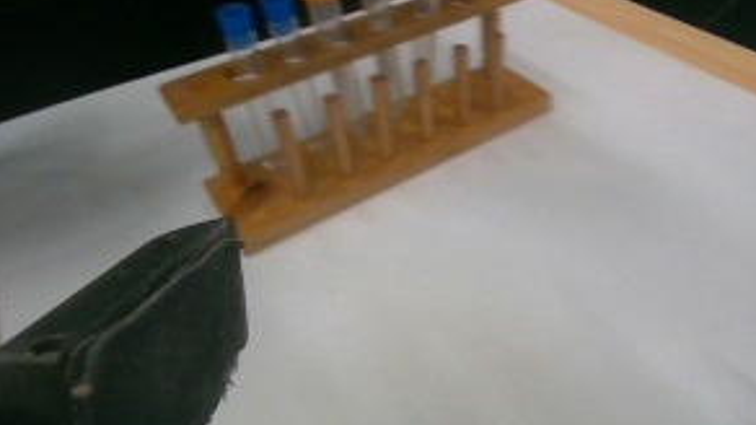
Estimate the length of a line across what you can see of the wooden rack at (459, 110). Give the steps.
Real span: about 19.5 cm
Edges: (219, 164), (502, 57)
Apparent span = sqrt((502 - 219)^2 + (164 - 57)^2) = 303 px
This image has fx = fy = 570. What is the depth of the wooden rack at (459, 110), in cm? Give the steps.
Depth = focal length * real span / apparent span = 570 * 19.5 / 303 = 36.7 cm
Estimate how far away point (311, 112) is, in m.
0.35
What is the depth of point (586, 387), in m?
0.26
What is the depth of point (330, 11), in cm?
32.1
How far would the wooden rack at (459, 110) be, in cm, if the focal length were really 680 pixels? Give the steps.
Depth = focal length * real span / apparent span = 680 * 19.5 / 303 = 43.8 cm
